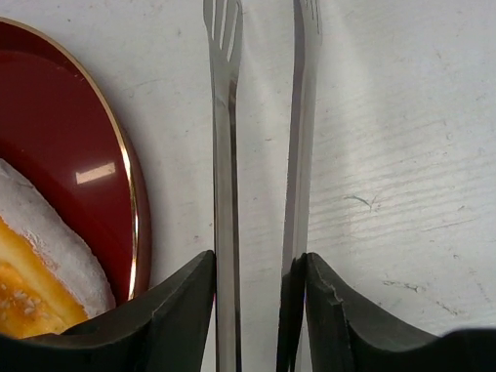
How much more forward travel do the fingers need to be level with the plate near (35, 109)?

Roughly 13.0 cm

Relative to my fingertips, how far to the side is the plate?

15.1 cm left

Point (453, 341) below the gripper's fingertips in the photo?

Yes

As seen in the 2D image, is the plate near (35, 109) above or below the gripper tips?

Above

